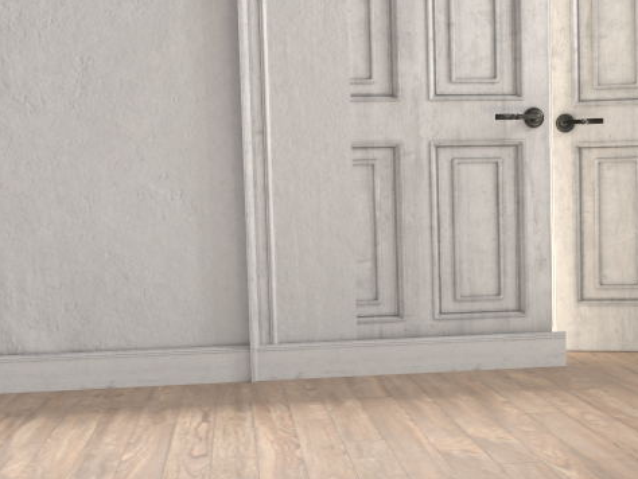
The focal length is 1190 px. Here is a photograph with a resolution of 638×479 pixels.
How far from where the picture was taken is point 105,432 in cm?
365

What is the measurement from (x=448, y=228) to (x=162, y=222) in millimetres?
1098

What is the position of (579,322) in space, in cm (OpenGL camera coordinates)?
(113, -36, -508)

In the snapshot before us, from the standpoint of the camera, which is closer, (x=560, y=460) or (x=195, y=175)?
(x=560, y=460)

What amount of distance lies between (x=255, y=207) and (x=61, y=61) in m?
0.87

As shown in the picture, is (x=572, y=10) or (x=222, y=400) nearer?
(x=222, y=400)

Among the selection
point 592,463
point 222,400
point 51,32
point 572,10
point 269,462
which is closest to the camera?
point 592,463

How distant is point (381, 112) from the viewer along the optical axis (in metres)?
4.63

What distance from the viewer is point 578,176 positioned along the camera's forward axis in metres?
5.06

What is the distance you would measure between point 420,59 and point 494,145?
0.44 metres

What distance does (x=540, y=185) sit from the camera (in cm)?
468

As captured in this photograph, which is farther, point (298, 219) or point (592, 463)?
point (298, 219)

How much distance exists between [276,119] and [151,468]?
5.96 feet

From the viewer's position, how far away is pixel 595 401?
383 cm

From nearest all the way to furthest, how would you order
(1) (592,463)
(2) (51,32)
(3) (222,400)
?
(1) (592,463), (3) (222,400), (2) (51,32)

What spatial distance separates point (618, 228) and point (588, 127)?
0.45 m

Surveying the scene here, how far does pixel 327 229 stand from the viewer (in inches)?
181

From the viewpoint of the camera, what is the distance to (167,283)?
457cm

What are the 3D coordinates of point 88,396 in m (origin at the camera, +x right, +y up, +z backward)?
(-0.82, -0.56, -4.37)

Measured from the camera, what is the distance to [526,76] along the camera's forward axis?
466cm

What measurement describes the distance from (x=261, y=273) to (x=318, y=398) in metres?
0.67

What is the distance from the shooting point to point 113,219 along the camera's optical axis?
14.9 feet

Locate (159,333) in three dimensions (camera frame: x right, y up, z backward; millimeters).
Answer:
(-595, -354, -4573)
